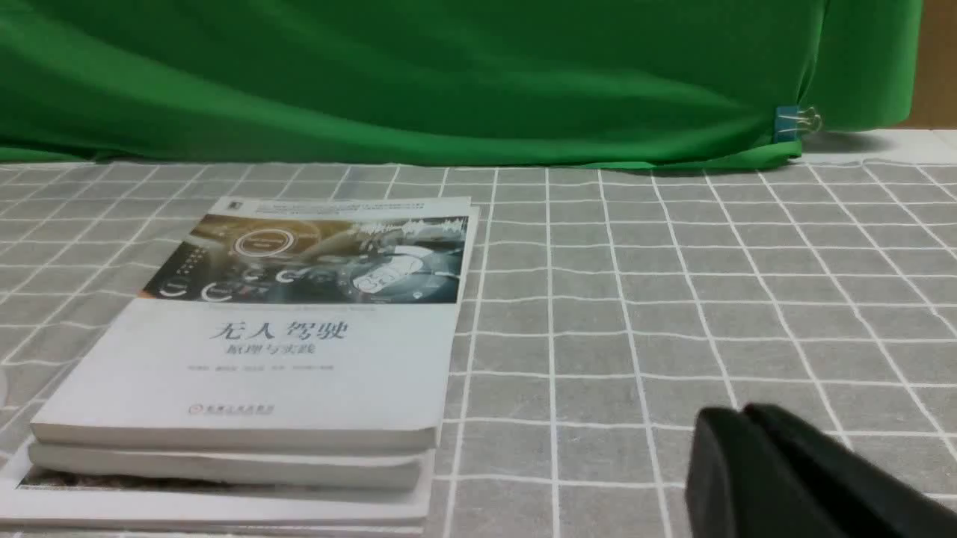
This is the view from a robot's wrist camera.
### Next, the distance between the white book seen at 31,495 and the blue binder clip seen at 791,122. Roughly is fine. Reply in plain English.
It's about 61 cm.

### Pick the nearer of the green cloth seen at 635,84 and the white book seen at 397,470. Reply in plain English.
Should be the white book.

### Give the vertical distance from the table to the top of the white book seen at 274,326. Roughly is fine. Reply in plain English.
It reaches 4 cm.

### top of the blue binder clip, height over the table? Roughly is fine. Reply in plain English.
It reaches 4 cm.

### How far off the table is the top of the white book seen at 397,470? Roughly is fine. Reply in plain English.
It reaches 2 cm.

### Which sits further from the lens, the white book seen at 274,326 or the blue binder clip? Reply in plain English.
The blue binder clip is the farther one.

